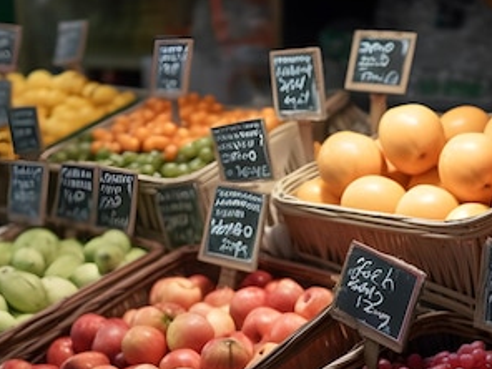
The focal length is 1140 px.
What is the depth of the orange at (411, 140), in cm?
212.3
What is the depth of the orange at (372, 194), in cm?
207.2
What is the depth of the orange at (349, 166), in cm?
216.0
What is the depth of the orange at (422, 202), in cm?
199.0
